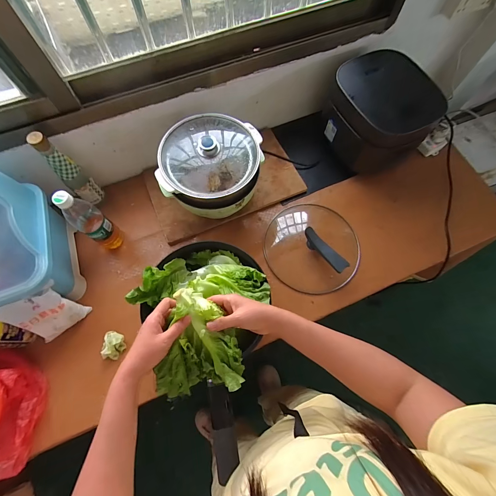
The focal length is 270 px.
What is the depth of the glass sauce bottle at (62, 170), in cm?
66.6
